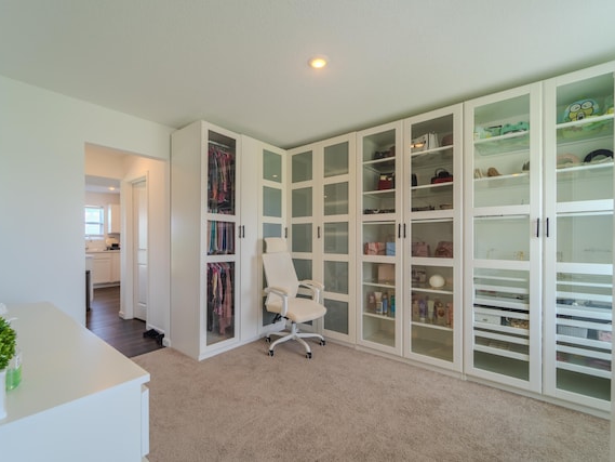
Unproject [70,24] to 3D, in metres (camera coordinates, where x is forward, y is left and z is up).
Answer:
(1.58, 1.37, 1.20)

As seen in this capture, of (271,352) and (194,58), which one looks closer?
(194,58)

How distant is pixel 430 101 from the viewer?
263 centimetres

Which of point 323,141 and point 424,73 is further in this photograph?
point 323,141

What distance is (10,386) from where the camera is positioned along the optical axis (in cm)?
78

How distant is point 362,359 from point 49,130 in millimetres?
3519

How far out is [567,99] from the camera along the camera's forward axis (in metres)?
2.28

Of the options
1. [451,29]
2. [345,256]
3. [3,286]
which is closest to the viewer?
[451,29]

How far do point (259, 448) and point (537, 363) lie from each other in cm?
211

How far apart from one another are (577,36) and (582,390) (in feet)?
7.81

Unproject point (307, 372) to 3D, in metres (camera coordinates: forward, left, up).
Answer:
(2.53, 0.01, -1.27)

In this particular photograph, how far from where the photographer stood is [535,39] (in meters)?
1.83

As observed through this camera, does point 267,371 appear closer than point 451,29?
No

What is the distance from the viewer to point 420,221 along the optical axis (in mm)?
2790

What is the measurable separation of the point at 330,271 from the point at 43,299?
2735 millimetres

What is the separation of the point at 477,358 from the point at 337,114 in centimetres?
258

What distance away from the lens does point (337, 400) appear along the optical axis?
6.90 feet

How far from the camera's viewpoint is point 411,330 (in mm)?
2790

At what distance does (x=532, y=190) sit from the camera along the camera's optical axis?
2.25 meters

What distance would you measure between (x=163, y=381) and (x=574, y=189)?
3577 millimetres

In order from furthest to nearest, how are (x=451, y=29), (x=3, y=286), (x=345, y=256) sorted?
(x=345, y=256) → (x=3, y=286) → (x=451, y=29)

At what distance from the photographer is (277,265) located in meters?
3.34

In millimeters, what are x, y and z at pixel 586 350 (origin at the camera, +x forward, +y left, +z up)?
(2080, -1965, -841)
